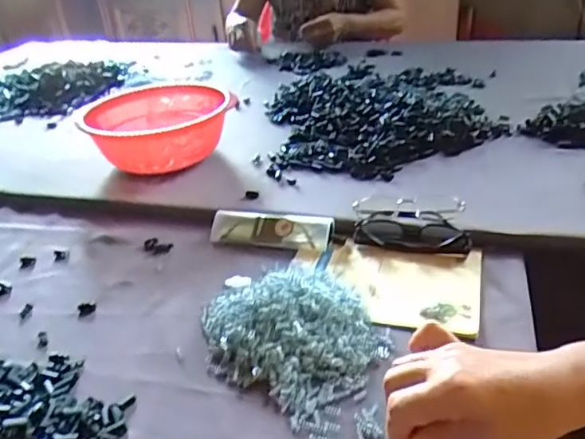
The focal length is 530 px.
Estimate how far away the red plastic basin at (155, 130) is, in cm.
87.0
